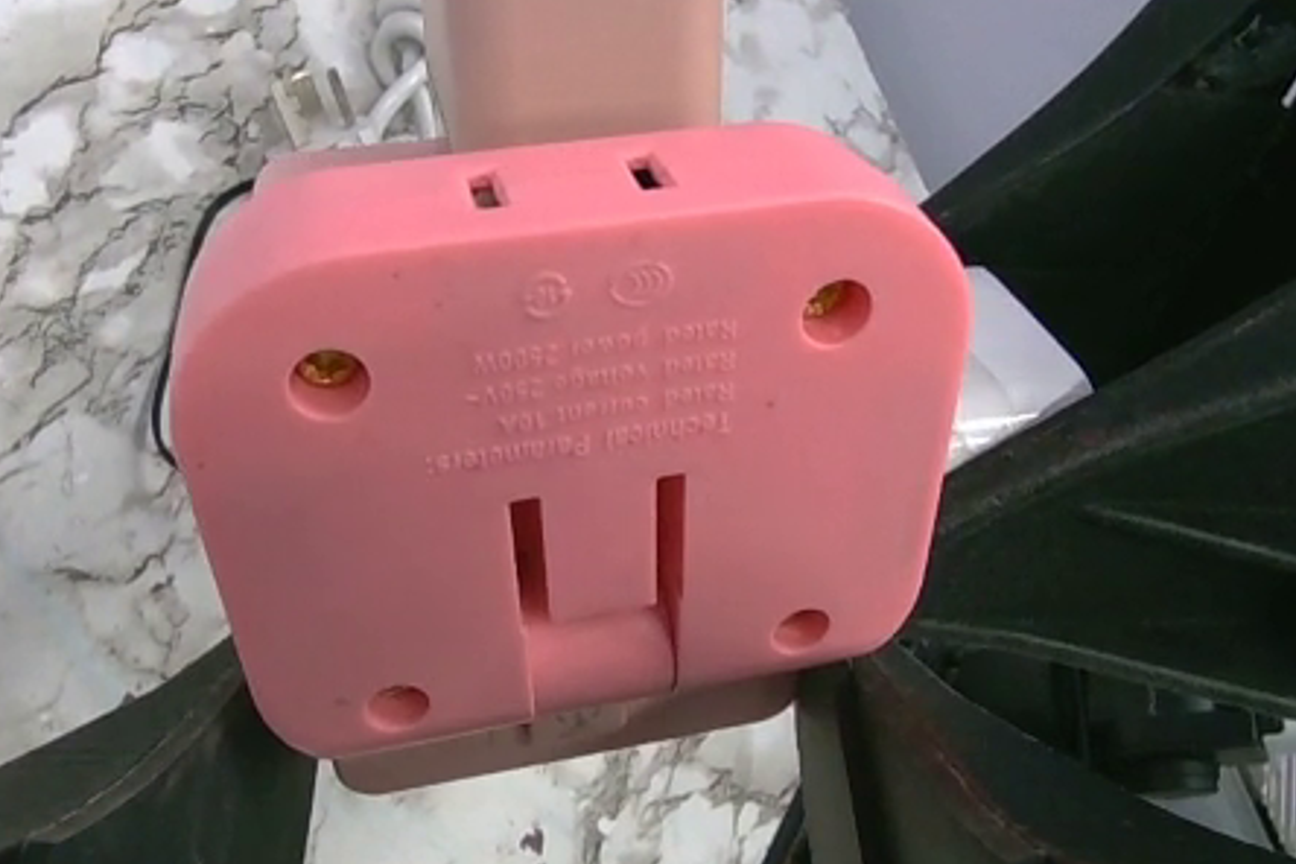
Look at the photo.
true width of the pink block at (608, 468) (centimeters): 6.3
